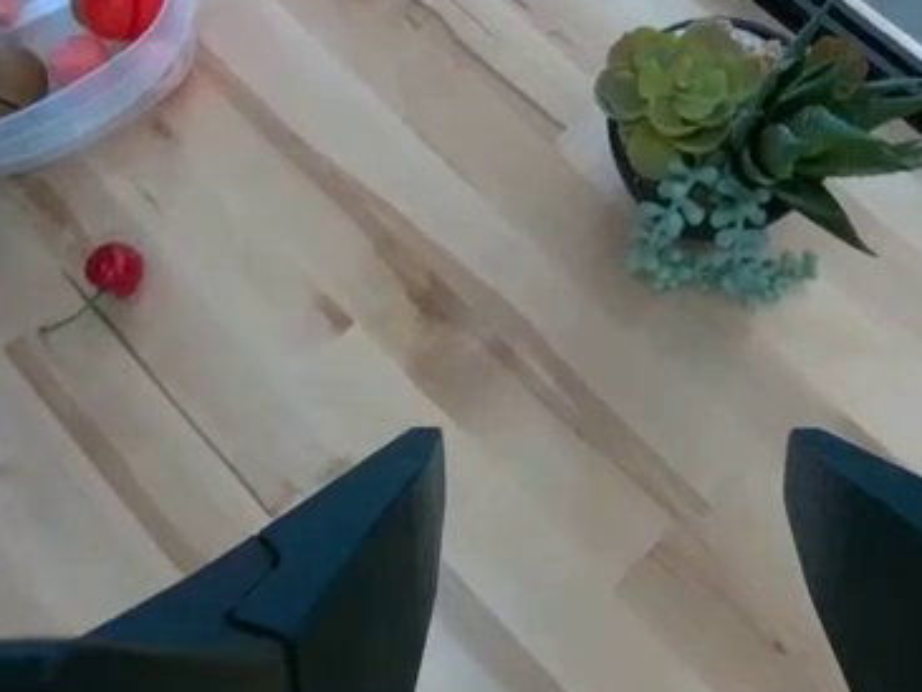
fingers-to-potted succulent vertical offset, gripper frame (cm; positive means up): 2.1
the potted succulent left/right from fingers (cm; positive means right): 6.4
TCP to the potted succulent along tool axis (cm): 24.6
